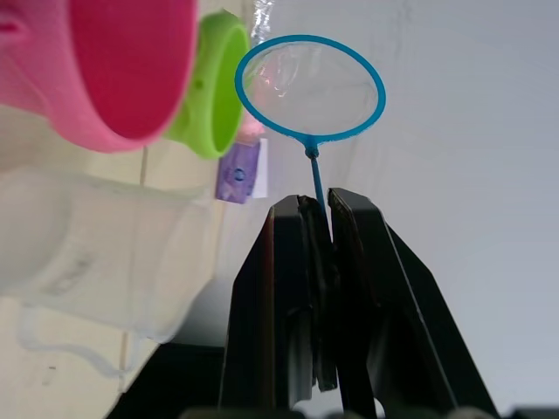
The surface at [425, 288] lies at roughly 6.1 centimeters from the camera.
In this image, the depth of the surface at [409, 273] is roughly 6.2 centimeters.
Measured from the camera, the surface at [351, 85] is 19.4 centimeters away.
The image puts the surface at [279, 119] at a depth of 17.0 centimeters.
